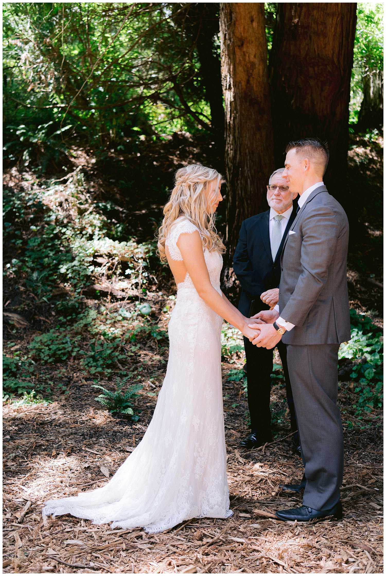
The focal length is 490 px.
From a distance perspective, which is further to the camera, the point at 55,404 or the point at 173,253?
the point at 55,404

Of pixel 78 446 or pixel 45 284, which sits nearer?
pixel 78 446

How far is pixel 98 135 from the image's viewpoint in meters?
9.26

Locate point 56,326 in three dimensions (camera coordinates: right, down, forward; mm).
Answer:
(-1990, 567, 7152)

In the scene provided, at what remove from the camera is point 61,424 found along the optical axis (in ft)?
16.0

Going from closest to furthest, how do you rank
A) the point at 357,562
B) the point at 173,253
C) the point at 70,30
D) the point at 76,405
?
the point at 357,562 → the point at 173,253 → the point at 76,405 → the point at 70,30

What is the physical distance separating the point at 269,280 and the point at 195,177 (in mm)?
1317

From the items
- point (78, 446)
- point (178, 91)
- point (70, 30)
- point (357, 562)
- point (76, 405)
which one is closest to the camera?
point (357, 562)

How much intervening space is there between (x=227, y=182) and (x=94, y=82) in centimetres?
242

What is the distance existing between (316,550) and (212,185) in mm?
2303

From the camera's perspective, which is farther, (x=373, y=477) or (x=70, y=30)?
(x=70, y=30)

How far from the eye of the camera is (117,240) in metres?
8.24

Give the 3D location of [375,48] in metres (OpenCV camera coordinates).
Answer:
(3.79, -4.98, 10.14)

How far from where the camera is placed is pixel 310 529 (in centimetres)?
300

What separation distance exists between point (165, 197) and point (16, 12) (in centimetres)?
364

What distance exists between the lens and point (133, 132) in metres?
9.80

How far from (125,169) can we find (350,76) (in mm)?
4471

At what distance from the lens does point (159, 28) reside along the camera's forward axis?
24.5 feet

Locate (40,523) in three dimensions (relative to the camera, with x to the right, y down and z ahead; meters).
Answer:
(-0.99, 1.53, 3.17)

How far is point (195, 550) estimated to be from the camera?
9.36 feet

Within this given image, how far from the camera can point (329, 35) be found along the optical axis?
5867 mm

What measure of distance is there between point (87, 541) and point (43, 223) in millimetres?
6561

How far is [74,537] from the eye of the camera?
3004mm
